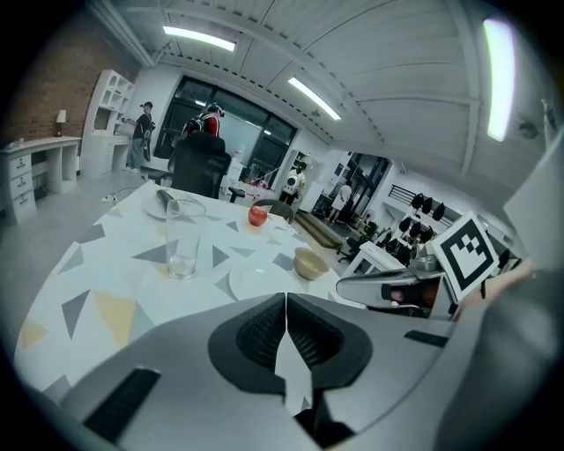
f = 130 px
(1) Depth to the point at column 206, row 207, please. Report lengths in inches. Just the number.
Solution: 19
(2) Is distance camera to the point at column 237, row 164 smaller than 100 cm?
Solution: no
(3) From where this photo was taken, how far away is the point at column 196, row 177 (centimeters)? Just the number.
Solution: 101
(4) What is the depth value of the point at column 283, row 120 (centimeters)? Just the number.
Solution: 333
